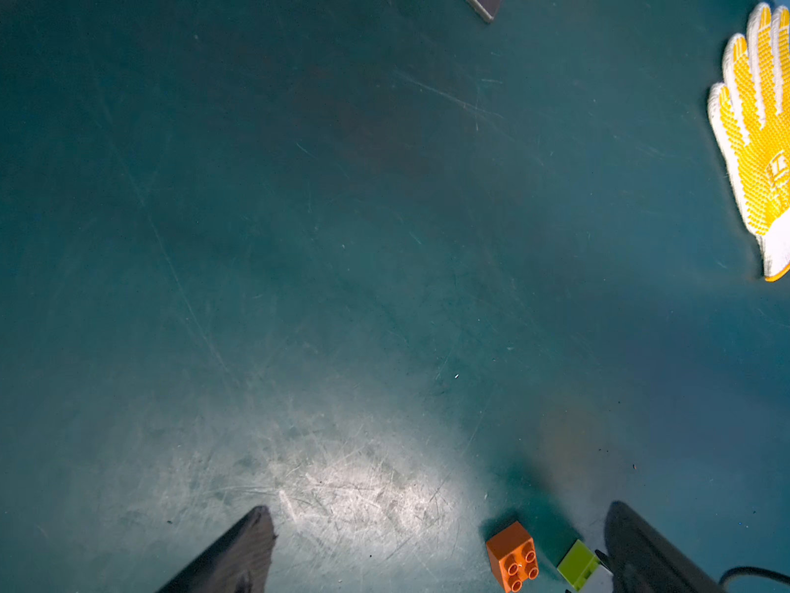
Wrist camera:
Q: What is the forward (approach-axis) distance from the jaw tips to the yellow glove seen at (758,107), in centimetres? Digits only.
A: 26.9
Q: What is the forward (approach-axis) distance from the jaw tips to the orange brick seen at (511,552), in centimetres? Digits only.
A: 8.1
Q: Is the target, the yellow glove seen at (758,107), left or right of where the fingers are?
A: right
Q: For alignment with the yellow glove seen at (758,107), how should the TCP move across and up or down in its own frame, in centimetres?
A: right: 27.7 and up: 10.7
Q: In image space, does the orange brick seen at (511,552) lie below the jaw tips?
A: yes
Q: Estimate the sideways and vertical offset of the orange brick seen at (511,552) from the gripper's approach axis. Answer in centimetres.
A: right: 5.3 and down: 17.0
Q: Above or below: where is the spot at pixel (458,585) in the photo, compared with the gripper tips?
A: below
